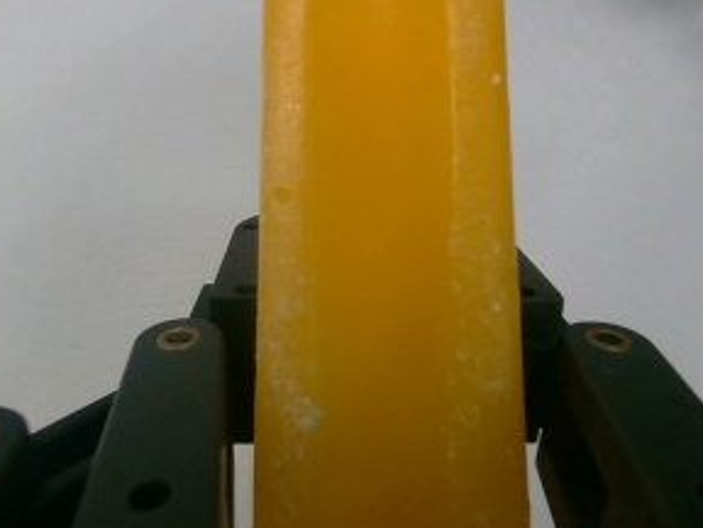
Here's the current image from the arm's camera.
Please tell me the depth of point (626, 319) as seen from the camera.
18.6 cm.
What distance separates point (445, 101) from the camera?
7.7 cm.
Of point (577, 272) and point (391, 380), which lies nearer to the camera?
Point (391, 380).
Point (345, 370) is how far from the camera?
6.9 cm.
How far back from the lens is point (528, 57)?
21.1 cm.
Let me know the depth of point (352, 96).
7.6 cm.
